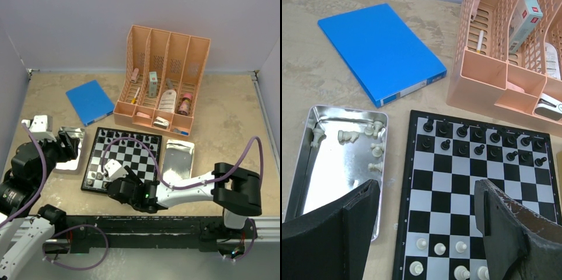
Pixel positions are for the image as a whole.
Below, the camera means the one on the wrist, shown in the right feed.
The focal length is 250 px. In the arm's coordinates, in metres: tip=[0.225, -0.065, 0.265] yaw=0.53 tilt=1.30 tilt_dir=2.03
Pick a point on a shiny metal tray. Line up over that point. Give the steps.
Shiny metal tray: pixel (332, 175)
Going straight down, the gripper lands at: (395, 233)
Offset right in the image: about -0.100 m
Offset up in the image: about 0.081 m
Image right, in the arm's axes = (cos(yaw), sin(yaw)) = (cos(0.53), sin(0.53)) = (0.863, 0.506)
Image up, in the arm's axes = (-sin(yaw), cos(yaw)) = (-0.506, 0.863)
Move = offset right * image right + offset up * image up = -0.100 * (0.863, 0.506) + 0.081 * (-0.506, 0.863) = (-0.127, 0.019) m
Target = tip + move = (0.225, -0.065) + (-0.127, 0.019) = (0.098, -0.046) m
Distance to move = sqrt((-0.127)^2 + 0.019^2) = 0.128 m
Lined up already (within 0.02 m)? 0.128 >= 0.02, so no
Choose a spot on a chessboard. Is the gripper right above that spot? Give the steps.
Chessboard: pixel (466, 195)
Going straight down, the gripper lands at: (395, 233)
Offset right in the image: about 0.108 m
Offset up in the image: about 0.060 m
Image right, in the arm's axes = (cos(yaw), sin(yaw)) = (cos(0.53), sin(0.53)) = (0.863, 0.506)
Image up, in the arm's axes = (-sin(yaw), cos(yaw)) = (-0.506, 0.863)
Move = offset right * image right + offset up * image up = 0.108 * (0.863, 0.506) + 0.060 * (-0.506, 0.863) = (0.063, 0.106) m
Target = tip + move = (0.225, -0.065) + (0.063, 0.106) = (0.288, 0.041) m
Distance to move = sqrt(0.063^2 + 0.106^2) = 0.123 m
Lined up (within 0.02 m)? 0.123 >= 0.02, so no
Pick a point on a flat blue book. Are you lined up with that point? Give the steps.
Flat blue book: pixel (382, 49)
Going straight down, the gripper lands at: (395, 233)
Offset right in the image: about -0.055 m
Offset up in the image: about 0.334 m
Image right, in the arm's axes = (cos(yaw), sin(yaw)) = (cos(0.53), sin(0.53)) = (0.863, 0.506)
Image up, in the arm's axes = (-sin(yaw), cos(yaw)) = (-0.506, 0.863)
Move = offset right * image right + offset up * image up = -0.055 * (0.863, 0.506) + 0.334 * (-0.506, 0.863) = (-0.216, 0.260) m
Target = tip + move = (0.225, -0.065) + (-0.216, 0.260) = (0.009, 0.195) m
Distance to move = sqrt((-0.216)^2 + 0.260^2) = 0.338 m
Lined up (within 0.02 m)? 0.338 >= 0.02, so no
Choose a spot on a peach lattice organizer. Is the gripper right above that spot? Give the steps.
Peach lattice organizer: pixel (542, 64)
Going straight down, the gripper lands at: (395, 233)
Offset right in the image: about 0.252 m
Offset up in the image: about 0.312 m
Image right, in the arm's axes = (cos(yaw), sin(yaw)) = (cos(0.53), sin(0.53)) = (0.863, 0.506)
Image up, in the arm's axes = (-sin(yaw), cos(yaw)) = (-0.506, 0.863)
Move = offset right * image right + offset up * image up = 0.252 * (0.863, 0.506) + 0.312 * (-0.506, 0.863) = (0.060, 0.397) m
Target = tip + move = (0.225, -0.065) + (0.060, 0.397) = (0.285, 0.332) m
Distance to move = sqrt(0.060^2 + 0.397^2) = 0.402 m
Lined up (within 0.02 m)? 0.402 >= 0.02, so no
